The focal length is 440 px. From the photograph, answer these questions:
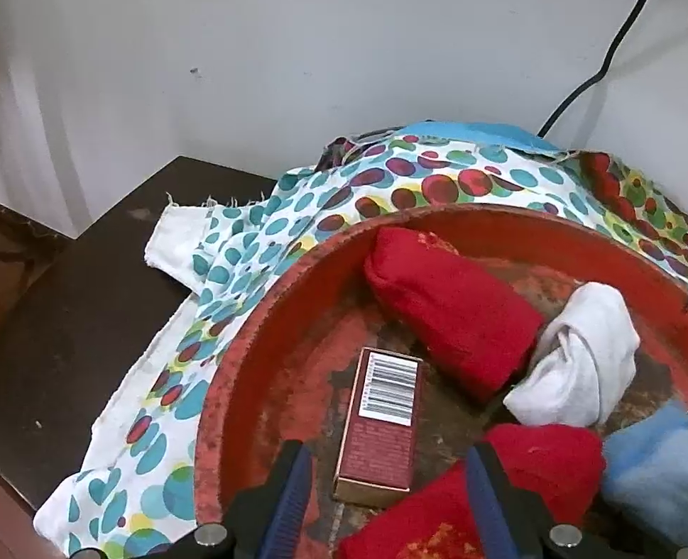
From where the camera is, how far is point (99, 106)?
25.81 inches

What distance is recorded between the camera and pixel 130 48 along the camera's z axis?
550 mm

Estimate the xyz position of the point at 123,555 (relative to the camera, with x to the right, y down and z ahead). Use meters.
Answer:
(-0.098, 0.112, 0.140)

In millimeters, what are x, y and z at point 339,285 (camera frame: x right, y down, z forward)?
(-2, 3, 236)

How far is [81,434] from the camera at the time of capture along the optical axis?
1.041ft

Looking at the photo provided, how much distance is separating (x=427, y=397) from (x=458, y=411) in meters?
0.017

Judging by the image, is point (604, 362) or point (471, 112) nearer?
point (604, 362)

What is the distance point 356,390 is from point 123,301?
0.349 metres

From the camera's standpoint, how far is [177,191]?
56.4 centimetres

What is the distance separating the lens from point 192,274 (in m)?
0.425

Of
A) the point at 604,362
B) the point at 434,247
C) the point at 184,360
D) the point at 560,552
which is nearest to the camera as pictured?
the point at 560,552

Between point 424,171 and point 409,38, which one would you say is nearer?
point 424,171

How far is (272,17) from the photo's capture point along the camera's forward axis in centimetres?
44.5

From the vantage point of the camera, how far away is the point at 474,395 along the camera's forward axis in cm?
19.9

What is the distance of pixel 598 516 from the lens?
0.465 feet

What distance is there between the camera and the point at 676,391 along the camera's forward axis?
0.708ft

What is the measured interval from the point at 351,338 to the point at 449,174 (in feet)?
0.532

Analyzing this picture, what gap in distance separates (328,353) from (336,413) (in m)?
0.034

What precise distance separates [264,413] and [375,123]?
1.264 ft

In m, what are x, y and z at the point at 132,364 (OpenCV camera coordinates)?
(-0.201, 0.075, 0.372)

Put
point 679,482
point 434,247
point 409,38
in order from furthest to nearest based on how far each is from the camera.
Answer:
point 409,38 → point 434,247 → point 679,482

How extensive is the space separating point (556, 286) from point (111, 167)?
801 millimetres

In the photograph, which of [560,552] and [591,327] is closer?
[560,552]
